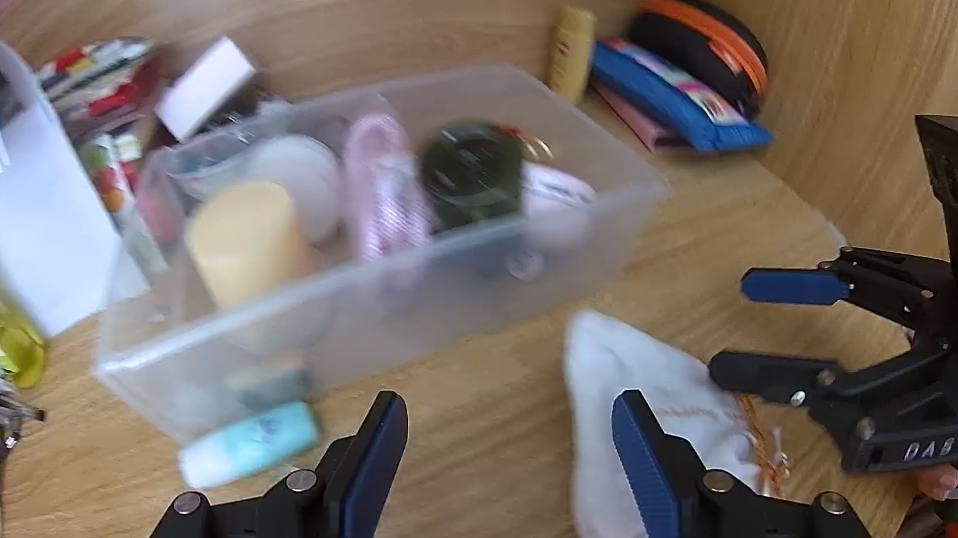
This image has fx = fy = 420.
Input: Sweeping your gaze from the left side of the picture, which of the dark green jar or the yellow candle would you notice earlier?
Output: The yellow candle
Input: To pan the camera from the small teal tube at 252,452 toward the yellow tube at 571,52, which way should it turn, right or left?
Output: Right
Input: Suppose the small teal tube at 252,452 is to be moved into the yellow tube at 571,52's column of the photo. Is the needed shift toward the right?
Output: Yes
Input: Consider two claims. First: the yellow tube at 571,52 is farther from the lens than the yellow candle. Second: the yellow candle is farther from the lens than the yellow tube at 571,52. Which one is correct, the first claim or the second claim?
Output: The first claim
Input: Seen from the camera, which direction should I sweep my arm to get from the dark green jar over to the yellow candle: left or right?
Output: Left
